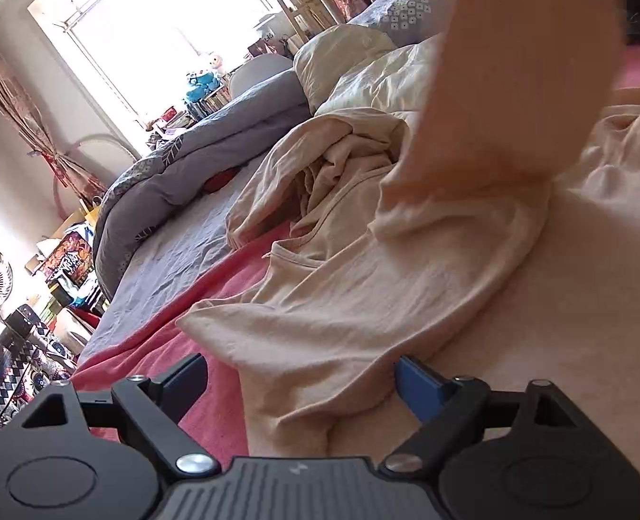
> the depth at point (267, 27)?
It's about 204.4 cm away.
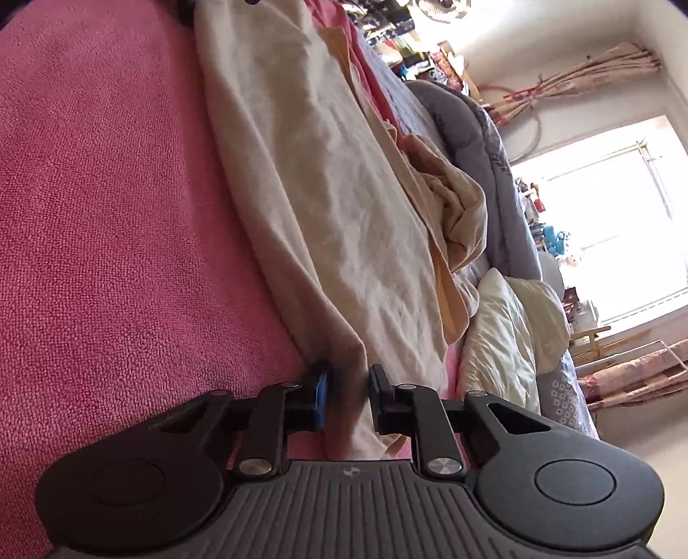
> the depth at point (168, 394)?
It's about 9.1 cm away.
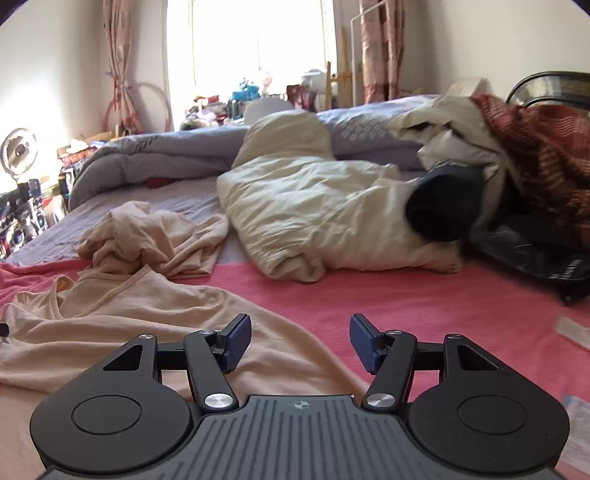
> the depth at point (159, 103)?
It's about 192.5 cm away.
